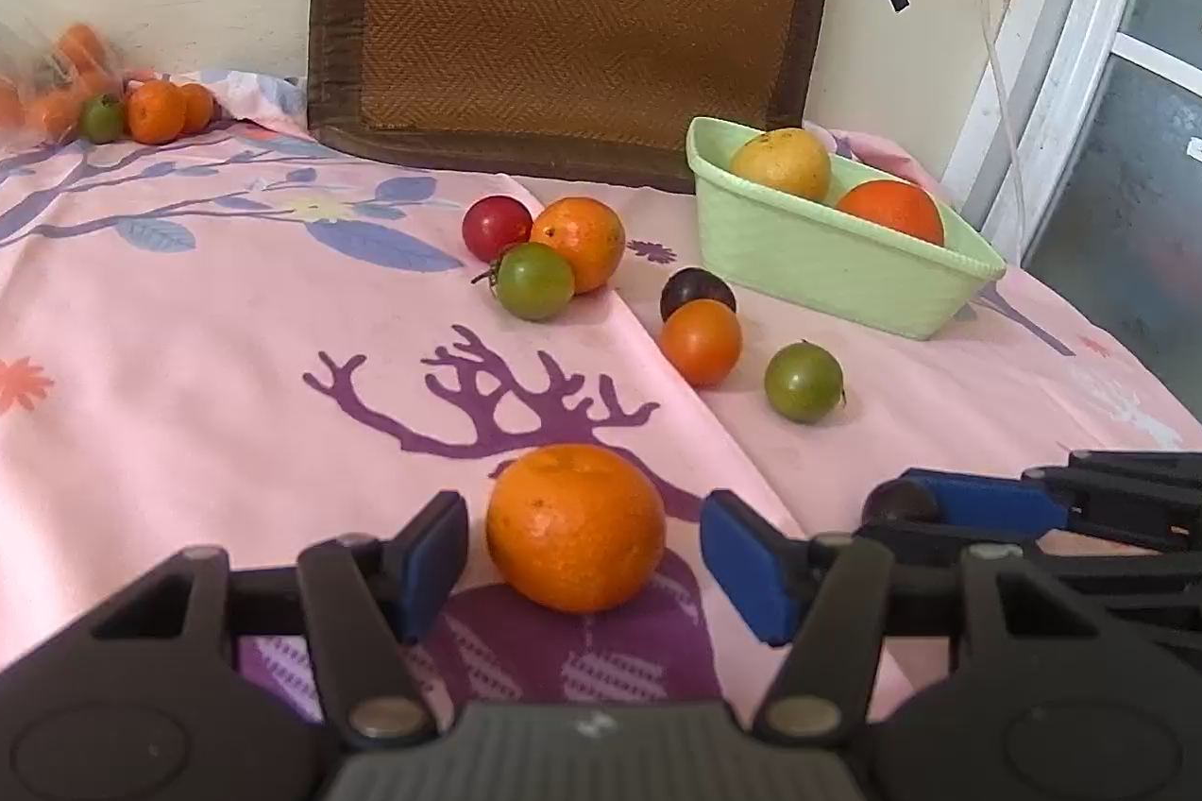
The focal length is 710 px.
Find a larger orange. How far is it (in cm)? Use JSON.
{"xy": [575, 526], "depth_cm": 13.9}
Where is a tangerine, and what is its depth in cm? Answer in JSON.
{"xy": [155, 109], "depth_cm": 33.0}
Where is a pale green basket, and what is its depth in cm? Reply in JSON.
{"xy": [805, 253], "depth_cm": 31.6}
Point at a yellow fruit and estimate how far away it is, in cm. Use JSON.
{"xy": [785, 160], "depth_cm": 39.4}
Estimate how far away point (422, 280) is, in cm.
26.6
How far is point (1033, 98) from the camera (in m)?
0.611
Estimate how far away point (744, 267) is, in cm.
33.3
